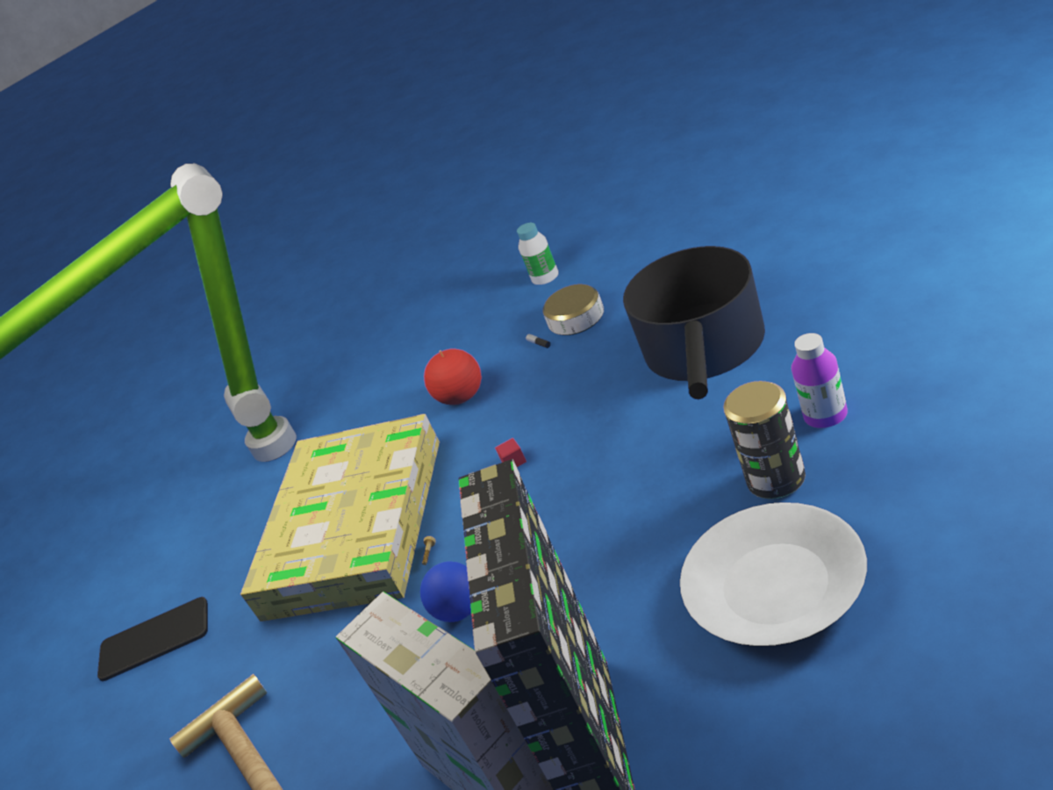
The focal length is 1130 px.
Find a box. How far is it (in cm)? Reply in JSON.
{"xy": [344, 520], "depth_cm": 139.2}
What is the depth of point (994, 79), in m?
1.789
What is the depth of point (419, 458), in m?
1.459
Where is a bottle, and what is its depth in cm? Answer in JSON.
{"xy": [818, 383], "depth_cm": 127.1}
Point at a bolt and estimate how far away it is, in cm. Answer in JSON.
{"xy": [428, 543], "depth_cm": 137.2}
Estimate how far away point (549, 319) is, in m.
1.631
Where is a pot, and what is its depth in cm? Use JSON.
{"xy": [690, 297], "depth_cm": 156.9}
